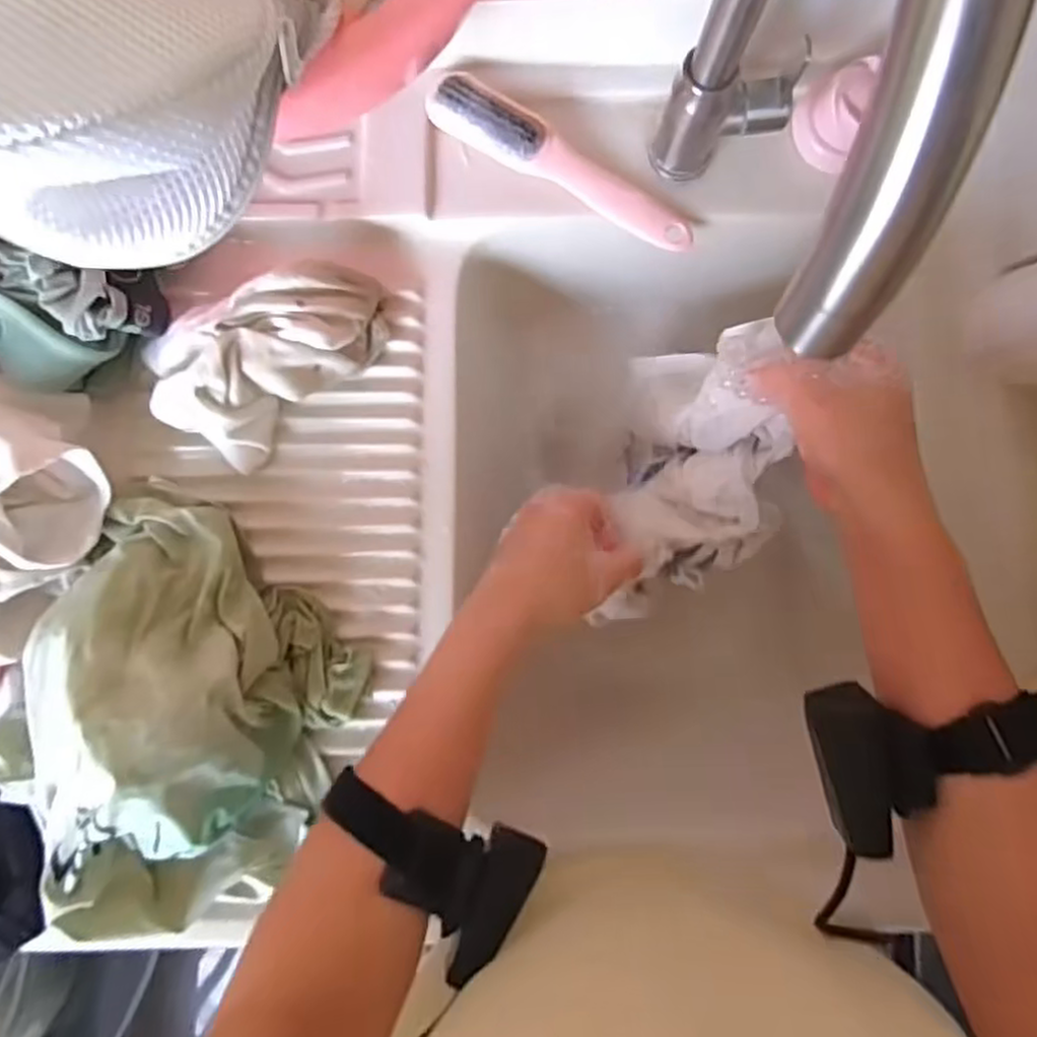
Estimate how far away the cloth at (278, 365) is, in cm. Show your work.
Opposite edges: (181, 432), (352, 271)
Actual span parallel to the image plane: about 14.3 cm
Span in the image = sqrt((352 - 181)^2 + (432 - 271)^2) = 235 px
Focal length: about 720 px
Depth = focal length * actual span / span in the image = 720 * 14.3 / 235 = 43.8 cm
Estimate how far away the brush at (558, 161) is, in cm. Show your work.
Opposite edges: (430, 88), (692, 244)
Actual span parallel to the image plane: about 19.5 cm
Span in the image = sqrt((692 - 430)^2 + (244 - 88)^2) = 305 px
Depth = focal length * actual span / span in the image = 720 * 19.5 / 305 = 46.0 cm
